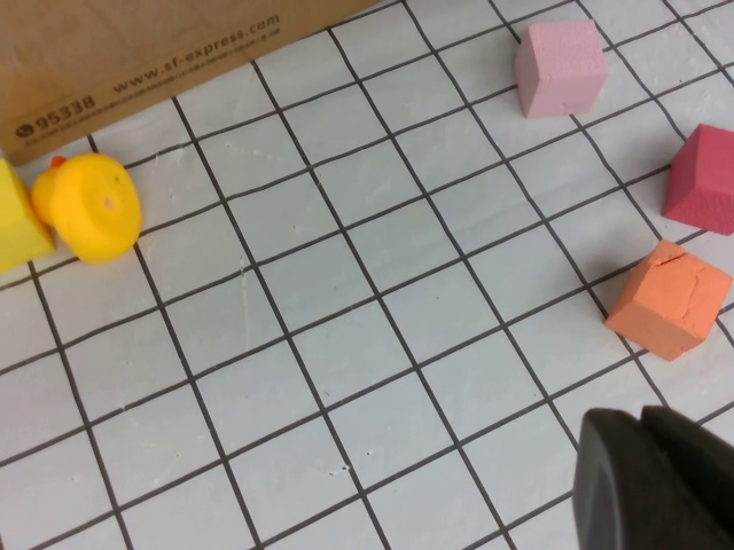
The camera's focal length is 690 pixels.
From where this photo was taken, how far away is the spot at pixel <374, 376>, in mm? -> ~323 mm
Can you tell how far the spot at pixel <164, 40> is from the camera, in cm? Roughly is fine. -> ~33 cm
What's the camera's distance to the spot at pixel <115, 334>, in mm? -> ~326 mm
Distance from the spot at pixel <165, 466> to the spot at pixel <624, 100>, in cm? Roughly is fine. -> ~31 cm
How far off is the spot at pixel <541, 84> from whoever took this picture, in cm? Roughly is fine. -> ~36 cm
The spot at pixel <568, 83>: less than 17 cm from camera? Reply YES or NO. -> NO
